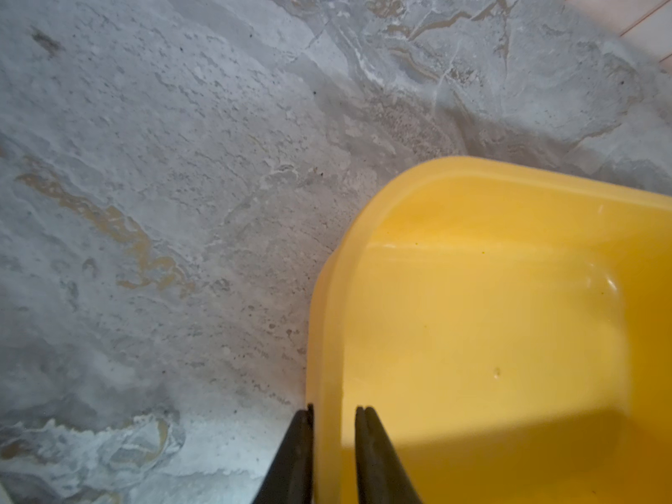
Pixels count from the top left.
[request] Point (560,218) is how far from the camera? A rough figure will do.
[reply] 13 centimeters
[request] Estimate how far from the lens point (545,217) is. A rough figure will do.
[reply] 13 centimeters
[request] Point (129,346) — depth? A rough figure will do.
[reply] 11 centimeters
